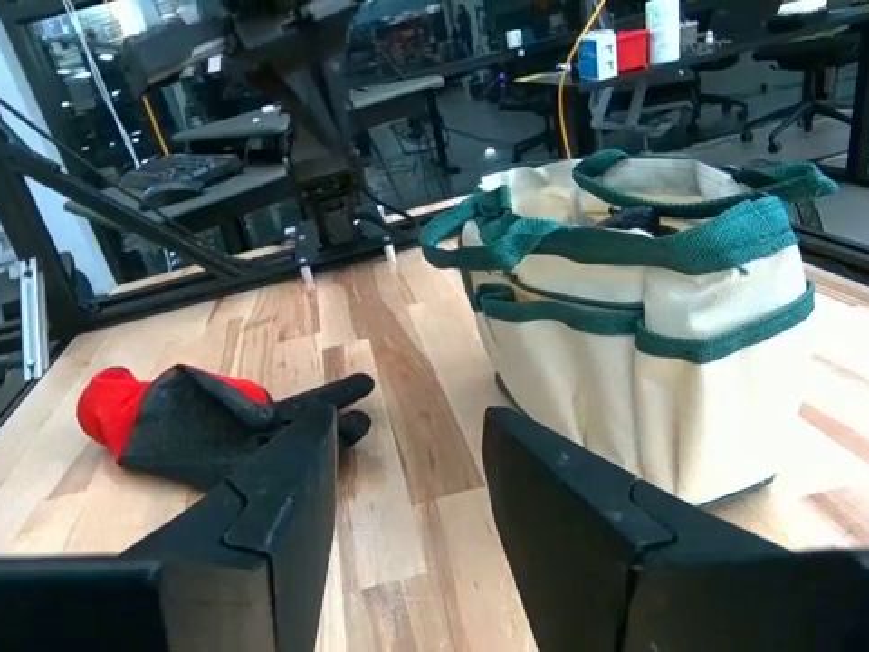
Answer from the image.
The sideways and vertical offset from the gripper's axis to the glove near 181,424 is 13.9 cm left and 15.7 cm down.
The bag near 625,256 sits 15.5 cm from the gripper's fingertips.
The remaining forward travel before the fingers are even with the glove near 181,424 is 27.3 cm.
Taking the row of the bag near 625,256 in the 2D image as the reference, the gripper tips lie below it.
